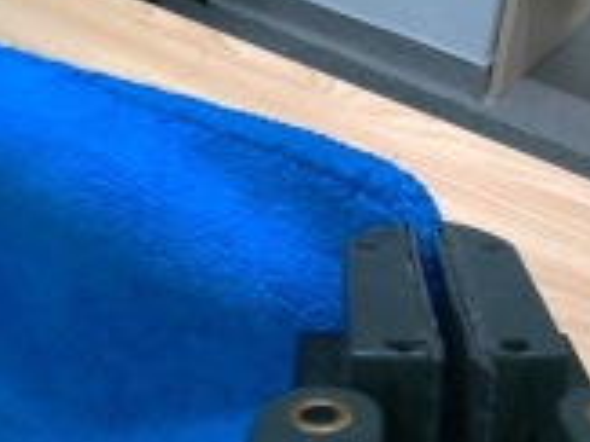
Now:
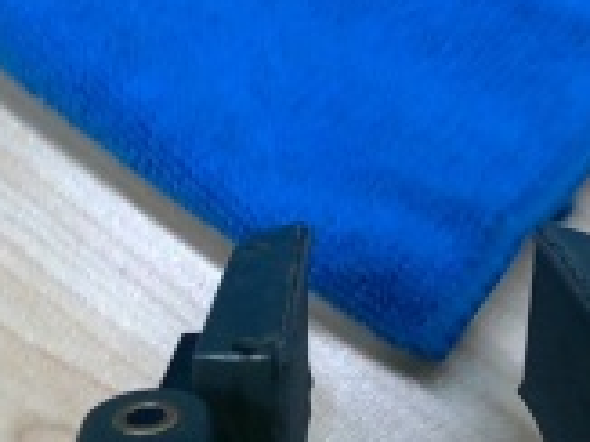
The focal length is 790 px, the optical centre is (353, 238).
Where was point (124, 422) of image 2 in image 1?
on the gripper
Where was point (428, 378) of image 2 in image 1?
out of view
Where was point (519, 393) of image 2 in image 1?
out of view
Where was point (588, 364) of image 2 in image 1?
on the gripper
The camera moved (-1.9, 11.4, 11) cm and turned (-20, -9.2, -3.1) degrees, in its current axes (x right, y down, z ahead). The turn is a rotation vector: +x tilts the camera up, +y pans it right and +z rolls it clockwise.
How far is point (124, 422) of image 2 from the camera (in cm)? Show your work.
Same point in image 1: it moves with the camera, so can't triangulate
Estimated depth ≈ 6.8 cm
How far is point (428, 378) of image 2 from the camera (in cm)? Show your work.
Same point in image 1: out of view, so can't triangulate
Estimated depth ≈ 12.5 cm
